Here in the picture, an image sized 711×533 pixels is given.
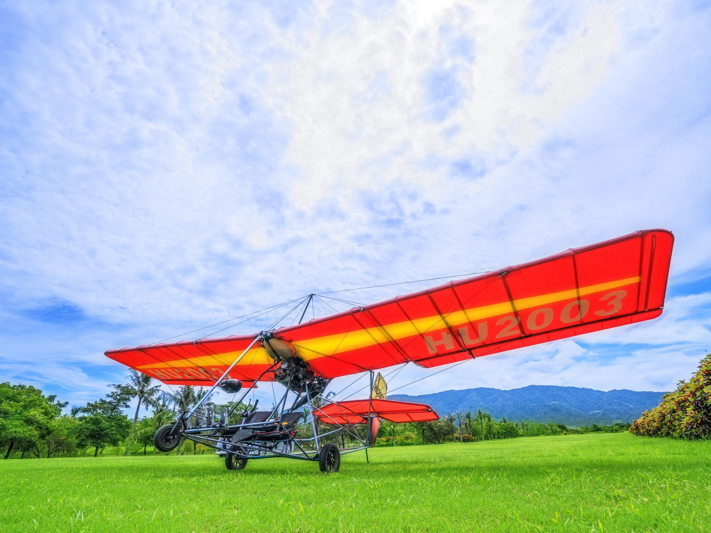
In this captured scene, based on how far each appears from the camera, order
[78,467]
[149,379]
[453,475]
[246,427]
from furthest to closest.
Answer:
[149,379] > [78,467] > [246,427] > [453,475]

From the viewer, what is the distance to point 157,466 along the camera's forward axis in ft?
34.2

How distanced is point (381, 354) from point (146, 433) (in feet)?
156

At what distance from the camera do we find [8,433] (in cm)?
3186

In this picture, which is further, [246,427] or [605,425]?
[605,425]

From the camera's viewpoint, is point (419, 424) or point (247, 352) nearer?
point (247, 352)

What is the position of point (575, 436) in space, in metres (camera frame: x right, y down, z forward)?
(19.74, 15.42, 31.00)

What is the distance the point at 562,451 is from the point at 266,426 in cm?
958

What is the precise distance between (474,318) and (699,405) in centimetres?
756

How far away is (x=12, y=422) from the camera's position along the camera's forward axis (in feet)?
108

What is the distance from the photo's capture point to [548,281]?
5.91m

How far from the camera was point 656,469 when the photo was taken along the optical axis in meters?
5.15

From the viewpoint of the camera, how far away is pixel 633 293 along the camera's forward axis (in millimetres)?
6080

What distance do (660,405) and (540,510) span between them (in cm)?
1674

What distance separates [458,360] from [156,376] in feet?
33.9

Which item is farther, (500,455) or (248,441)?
(500,455)

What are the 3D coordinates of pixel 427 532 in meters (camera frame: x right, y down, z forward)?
(0.57, 2.09, 2.72)

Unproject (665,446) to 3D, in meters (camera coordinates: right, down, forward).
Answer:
(7.88, 4.63, 8.75)

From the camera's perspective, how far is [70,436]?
42.9 m

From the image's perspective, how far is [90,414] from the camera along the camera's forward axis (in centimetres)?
4435

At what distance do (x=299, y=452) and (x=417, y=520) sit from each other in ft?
17.6

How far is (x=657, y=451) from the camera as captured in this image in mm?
7896

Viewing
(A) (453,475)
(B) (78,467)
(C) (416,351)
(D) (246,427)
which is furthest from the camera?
(B) (78,467)
